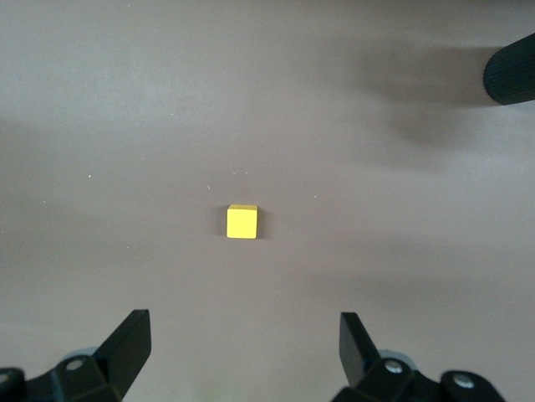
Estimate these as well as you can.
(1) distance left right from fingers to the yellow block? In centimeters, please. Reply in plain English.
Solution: The left/right displacement of the yellow block relative to the tool tip is 3.1 cm left.
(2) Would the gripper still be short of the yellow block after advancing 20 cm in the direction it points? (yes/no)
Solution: yes
